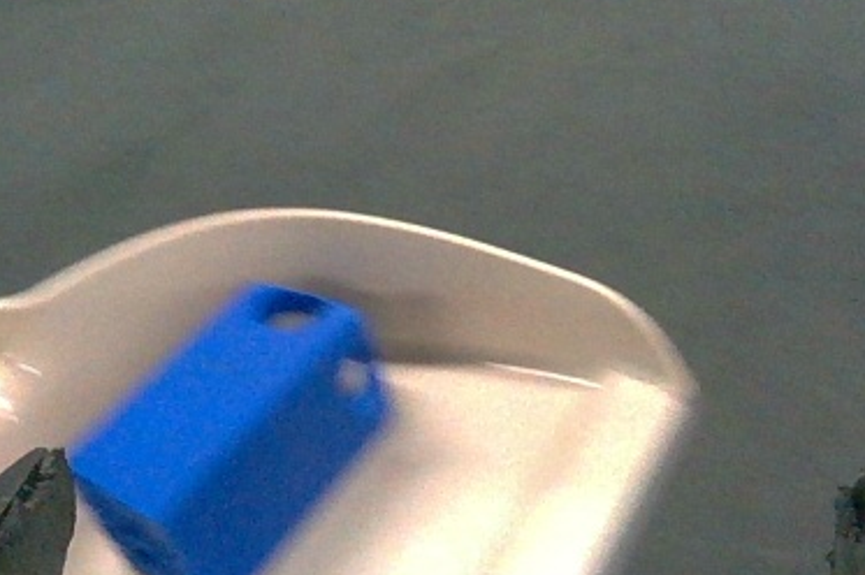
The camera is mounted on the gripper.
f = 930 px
Q1. Would moving the gripper 200 mm in its pointing direction leave it still before the tray at pixel (511, 474)?
A) Yes
B) No
A1. B

Q2. What lateral offset do the fingertips have to make up to be aligned with the tray at pixel (511, 474)?
A) right by 29 mm
B) left by 29 mm
A2. A

